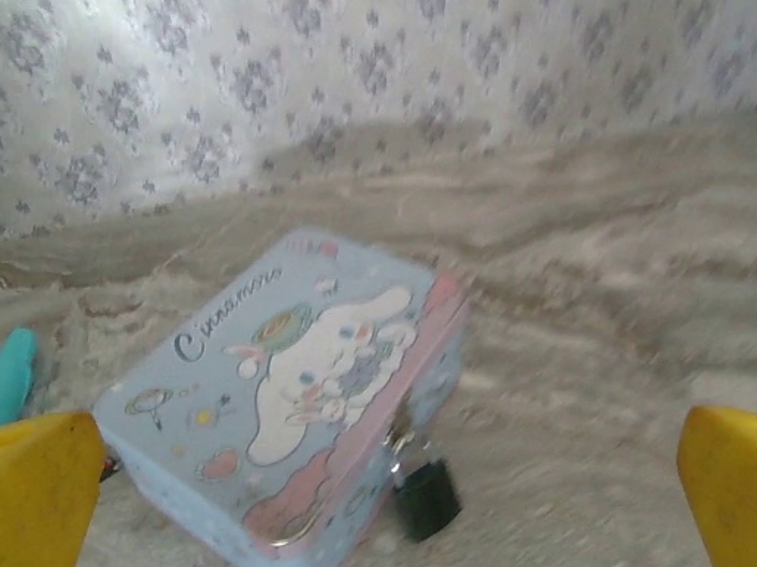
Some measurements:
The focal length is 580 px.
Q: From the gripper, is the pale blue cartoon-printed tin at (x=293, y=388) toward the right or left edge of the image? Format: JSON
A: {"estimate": "left"}
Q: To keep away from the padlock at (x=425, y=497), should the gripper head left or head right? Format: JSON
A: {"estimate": "left"}
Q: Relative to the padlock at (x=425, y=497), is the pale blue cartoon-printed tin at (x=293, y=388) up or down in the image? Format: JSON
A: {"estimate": "up"}
